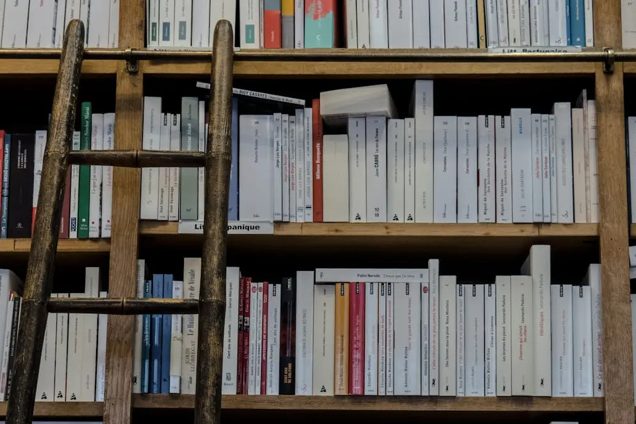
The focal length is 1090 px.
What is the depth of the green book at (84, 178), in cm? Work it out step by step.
Edges: (86, 101), (83, 238)
Real size ~ 28.5 cm
Apparent size = sqrt((86 - 83)**2 + (238 - 101)**2) = 137 px
Distance = focal length * real size / apparent size = 1090 * 28.5 / 137 = 226.8 cm
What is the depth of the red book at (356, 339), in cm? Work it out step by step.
Edges: (358, 282), (356, 395)
Real size ~ 22.9 cm
Apparent size = sqrt((358 - 356)**2 + (395 - 282)**2) = 113 px
Distance = focal length * real size / apparent size = 1090 * 22.9 / 113 = 220.9 cm
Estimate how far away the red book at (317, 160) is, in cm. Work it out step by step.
Edges: (316, 98), (317, 222)
Real size ~ 26.0 cm
Apparent size = sqrt((317 - 316)**2 + (222 - 98)**2) = 124 px
Distance = focal length * real size / apparent size = 1090 * 26.0 / 124 = 228.5 cm
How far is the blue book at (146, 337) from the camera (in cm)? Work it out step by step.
Edges: (148, 280), (144, 393)
Real size ~ 22.8 cm
Apparent size = sqrt((148 - 144)**2 + (393 - 280)**2) = 113 px
Distance = focal length * real size / apparent size = 1090 * 22.8 / 113 = 219.9 cm
